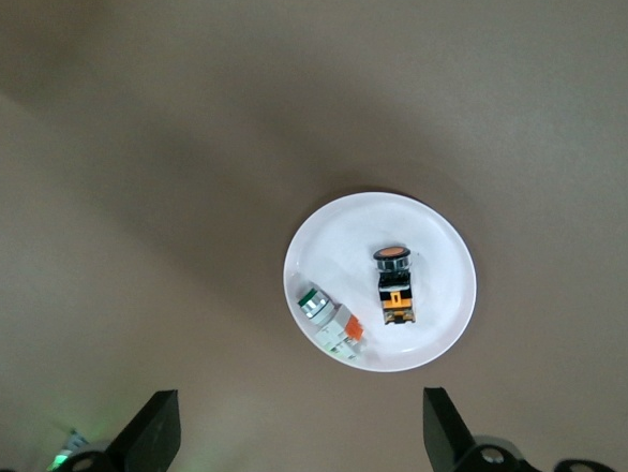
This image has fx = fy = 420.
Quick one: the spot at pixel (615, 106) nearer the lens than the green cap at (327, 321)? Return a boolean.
true
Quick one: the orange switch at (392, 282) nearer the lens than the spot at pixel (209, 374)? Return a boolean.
true
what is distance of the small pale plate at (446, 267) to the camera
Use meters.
~0.380 m
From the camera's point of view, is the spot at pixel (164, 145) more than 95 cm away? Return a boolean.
false
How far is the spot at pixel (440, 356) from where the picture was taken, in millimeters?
~415 mm
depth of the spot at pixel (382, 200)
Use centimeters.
~37.7 cm
